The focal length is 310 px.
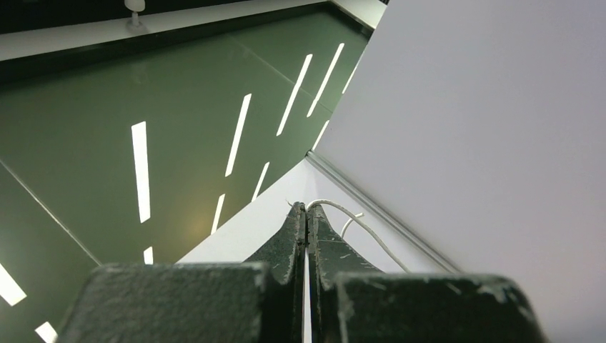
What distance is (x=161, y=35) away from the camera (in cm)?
139.4

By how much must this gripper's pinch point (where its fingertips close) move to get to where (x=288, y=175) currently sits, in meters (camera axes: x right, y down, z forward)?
(-0.064, -0.007, 0.862)

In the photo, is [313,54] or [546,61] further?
[313,54]

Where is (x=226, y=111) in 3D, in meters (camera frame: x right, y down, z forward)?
(-0.359, -0.267, 1.363)

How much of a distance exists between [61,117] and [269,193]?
755mm

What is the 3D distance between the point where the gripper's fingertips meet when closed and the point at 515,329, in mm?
121

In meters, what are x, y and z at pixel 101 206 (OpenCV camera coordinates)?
(-0.600, 0.102, 0.886)

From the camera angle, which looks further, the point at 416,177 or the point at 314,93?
the point at 314,93

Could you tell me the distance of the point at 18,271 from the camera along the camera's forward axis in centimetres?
72.3

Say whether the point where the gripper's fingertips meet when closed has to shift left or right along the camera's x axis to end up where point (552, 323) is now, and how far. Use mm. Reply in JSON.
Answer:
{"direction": "right", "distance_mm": 24}

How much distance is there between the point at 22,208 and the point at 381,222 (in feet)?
3.357

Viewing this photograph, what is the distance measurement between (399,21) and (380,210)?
0.568 metres

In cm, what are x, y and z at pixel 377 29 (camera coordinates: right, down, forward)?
(17.2, -35.1, 76.0)

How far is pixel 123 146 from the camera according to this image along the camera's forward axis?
3.438ft

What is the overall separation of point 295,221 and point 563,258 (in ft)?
3.068

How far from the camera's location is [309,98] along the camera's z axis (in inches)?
65.29

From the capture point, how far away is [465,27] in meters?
0.651

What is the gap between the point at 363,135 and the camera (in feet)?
3.073

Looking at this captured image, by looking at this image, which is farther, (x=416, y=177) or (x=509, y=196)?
(x=416, y=177)

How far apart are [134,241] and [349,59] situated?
5.892 ft

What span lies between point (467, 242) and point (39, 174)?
1257mm

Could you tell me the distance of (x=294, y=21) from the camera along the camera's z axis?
2.209m

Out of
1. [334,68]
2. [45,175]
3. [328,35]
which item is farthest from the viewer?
[328,35]

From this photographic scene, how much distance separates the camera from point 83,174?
929 millimetres

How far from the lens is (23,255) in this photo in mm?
745

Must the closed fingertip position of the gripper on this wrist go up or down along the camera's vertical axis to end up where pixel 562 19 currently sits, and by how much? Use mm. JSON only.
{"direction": "up", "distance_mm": 298}

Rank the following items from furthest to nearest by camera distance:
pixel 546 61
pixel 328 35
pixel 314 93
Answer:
pixel 328 35, pixel 314 93, pixel 546 61
